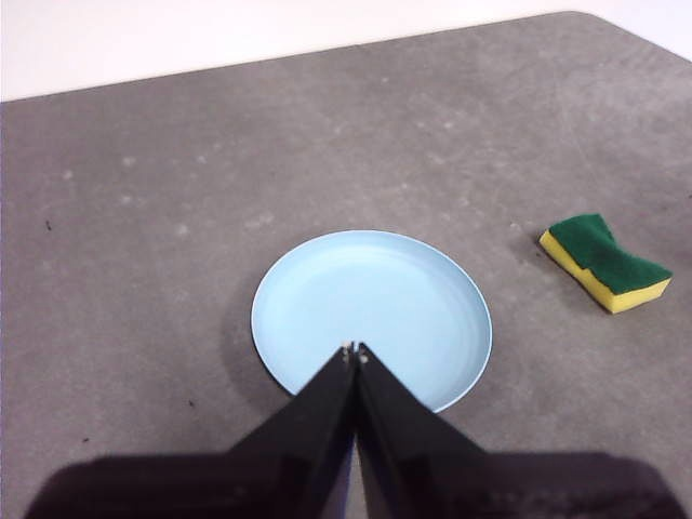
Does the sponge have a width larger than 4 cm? yes
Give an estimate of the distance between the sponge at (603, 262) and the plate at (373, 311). My estimate is 23.0 cm.
